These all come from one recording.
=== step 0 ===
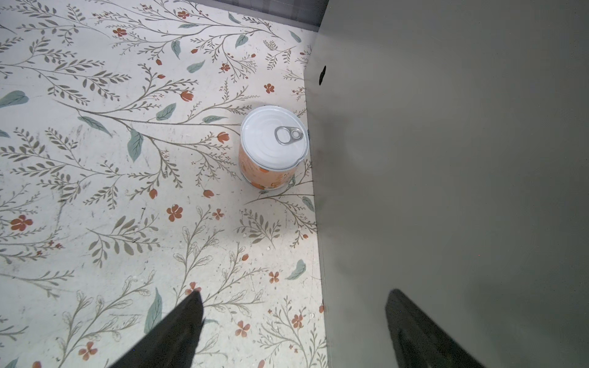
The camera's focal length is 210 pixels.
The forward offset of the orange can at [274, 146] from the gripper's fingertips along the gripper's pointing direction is one hundred fifty-three millimetres.
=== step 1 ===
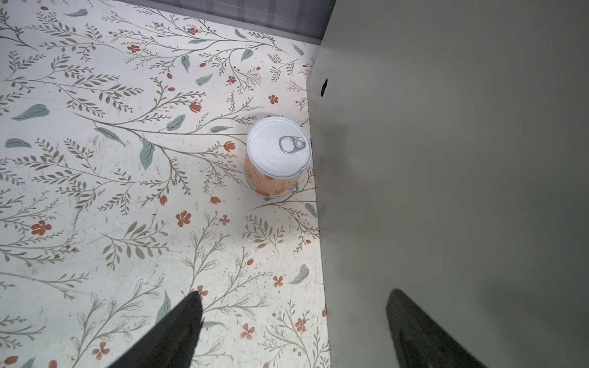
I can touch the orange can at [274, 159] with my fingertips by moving twenty millimetres left, eight millimetres up and one hundred fifty-five millimetres forward.
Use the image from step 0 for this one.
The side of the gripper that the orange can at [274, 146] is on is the left.
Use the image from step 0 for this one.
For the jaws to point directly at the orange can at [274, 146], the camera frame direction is up.
